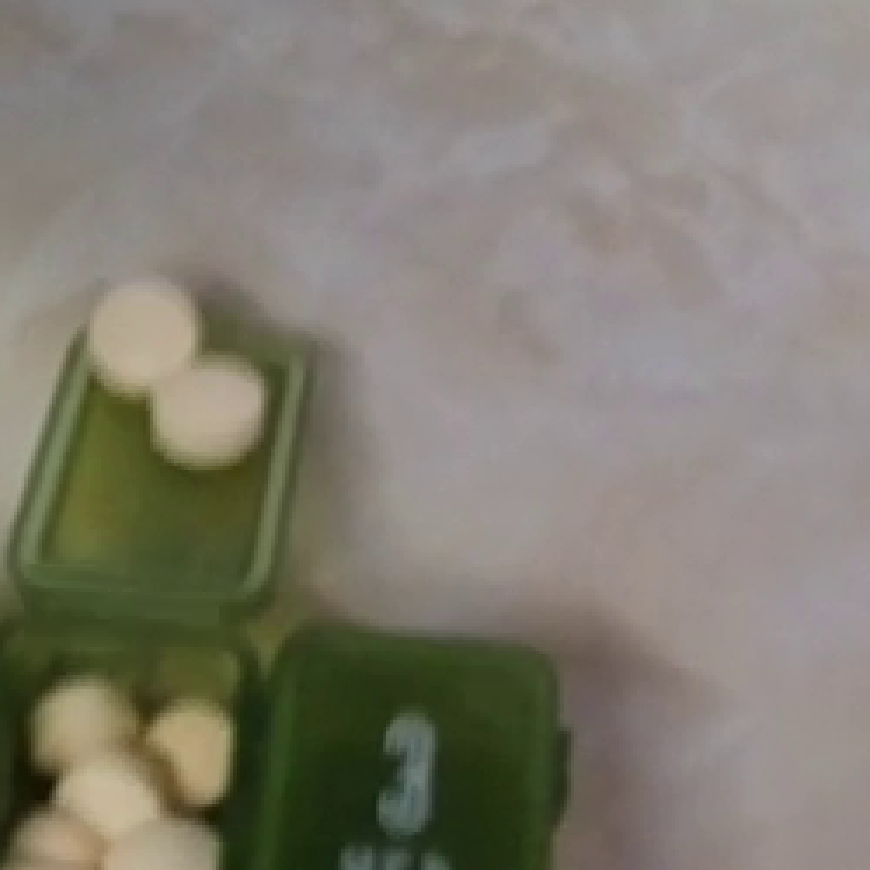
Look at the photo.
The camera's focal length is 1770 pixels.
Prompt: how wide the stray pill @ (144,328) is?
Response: 1.4 centimetres or so.

